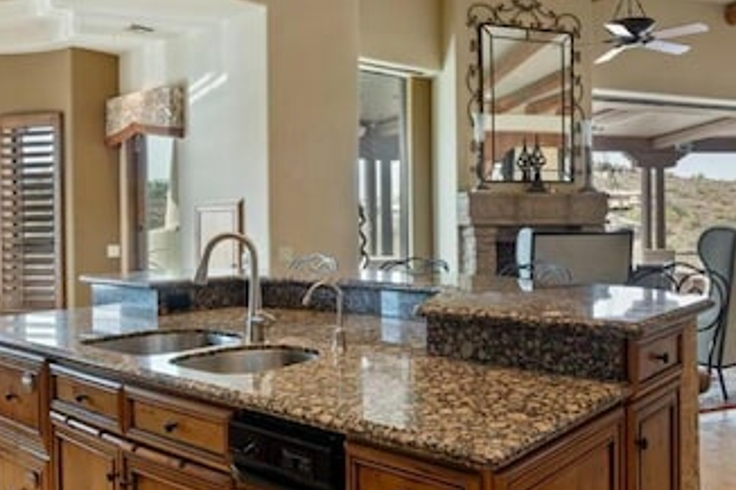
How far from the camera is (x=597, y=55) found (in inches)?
286

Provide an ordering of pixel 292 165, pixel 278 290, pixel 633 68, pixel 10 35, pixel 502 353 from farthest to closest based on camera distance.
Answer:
1. pixel 633 68
2. pixel 10 35
3. pixel 292 165
4. pixel 278 290
5. pixel 502 353

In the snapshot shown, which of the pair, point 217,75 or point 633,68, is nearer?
point 217,75

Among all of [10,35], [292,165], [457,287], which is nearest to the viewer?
[457,287]

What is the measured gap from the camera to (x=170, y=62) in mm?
5814

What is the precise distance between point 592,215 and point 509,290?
4485 mm

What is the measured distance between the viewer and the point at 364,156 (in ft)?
23.0

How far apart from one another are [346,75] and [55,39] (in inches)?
105

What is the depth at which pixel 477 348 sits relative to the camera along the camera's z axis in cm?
214

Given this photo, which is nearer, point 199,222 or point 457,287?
point 457,287

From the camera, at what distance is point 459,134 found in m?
6.64

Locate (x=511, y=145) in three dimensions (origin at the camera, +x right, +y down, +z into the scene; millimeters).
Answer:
(1368, -941, 6739)

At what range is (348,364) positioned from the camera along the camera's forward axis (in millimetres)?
2213

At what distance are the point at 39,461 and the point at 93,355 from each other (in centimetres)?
56

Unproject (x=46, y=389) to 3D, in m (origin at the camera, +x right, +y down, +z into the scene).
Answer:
(-1.09, 0.50, 2.66)

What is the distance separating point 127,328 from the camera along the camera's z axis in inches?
120

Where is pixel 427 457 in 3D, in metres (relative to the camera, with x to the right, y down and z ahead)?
(0.12, 0.42, 1.46)

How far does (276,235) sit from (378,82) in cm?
270

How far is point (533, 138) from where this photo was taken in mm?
6821

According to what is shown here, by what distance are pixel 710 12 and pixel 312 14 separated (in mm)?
5507

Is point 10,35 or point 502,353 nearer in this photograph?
point 502,353

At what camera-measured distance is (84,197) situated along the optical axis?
645 centimetres

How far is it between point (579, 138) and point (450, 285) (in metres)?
4.57
